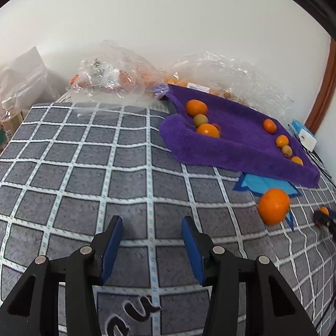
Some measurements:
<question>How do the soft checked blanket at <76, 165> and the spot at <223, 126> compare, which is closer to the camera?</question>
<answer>soft checked blanket at <76, 165></answer>
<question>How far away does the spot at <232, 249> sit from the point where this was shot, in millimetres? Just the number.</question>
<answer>121</answer>
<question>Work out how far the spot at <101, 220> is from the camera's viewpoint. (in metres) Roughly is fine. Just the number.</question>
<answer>0.11</answer>
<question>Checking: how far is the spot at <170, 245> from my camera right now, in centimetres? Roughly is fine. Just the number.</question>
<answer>11</answer>
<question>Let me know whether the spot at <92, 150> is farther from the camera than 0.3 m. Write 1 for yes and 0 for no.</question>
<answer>0</answer>
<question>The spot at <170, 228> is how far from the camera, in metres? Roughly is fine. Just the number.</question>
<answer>0.12</answer>
